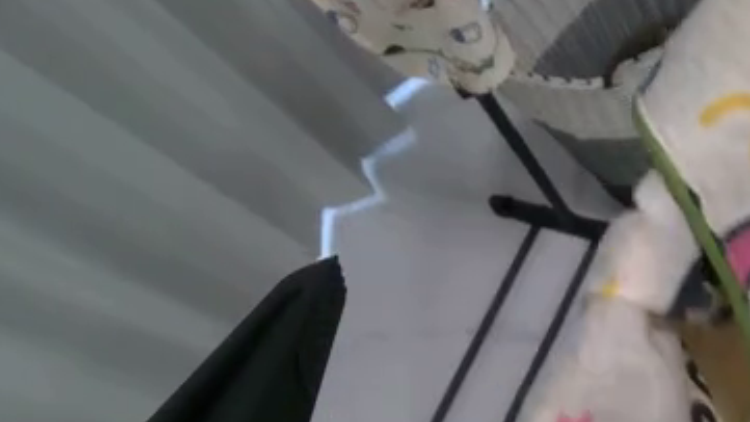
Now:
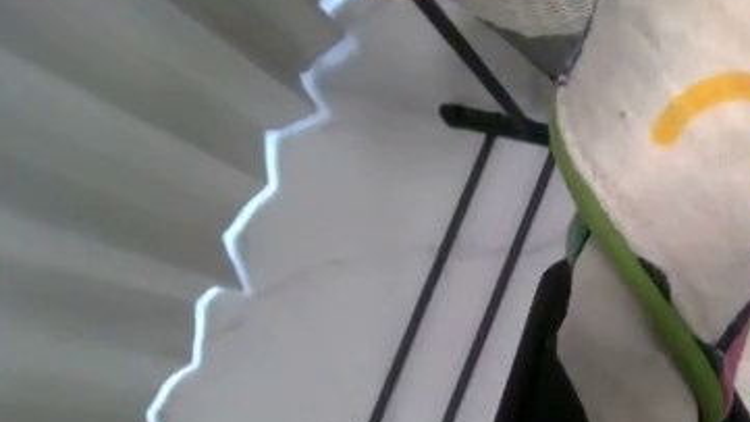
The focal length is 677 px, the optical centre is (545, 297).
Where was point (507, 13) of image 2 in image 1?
[563, 117]
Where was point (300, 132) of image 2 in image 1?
[356, 211]
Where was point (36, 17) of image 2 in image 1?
[143, 96]
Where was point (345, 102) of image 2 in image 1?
[400, 187]
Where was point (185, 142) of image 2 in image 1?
[253, 213]
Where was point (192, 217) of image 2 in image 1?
[249, 282]
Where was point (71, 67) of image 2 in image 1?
[165, 140]
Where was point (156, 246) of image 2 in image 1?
[213, 306]
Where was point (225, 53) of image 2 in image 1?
[299, 136]
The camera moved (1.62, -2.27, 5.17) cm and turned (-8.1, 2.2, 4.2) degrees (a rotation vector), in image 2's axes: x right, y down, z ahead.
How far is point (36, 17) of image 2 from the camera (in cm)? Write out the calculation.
In image 1: (143, 96)
Lens distortion: too large to triangulate
Depth ≈ 103.9 cm
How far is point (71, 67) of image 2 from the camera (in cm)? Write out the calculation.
In image 1: (165, 140)
Lens distortion: too large to triangulate
Depth ≈ 110.6 cm
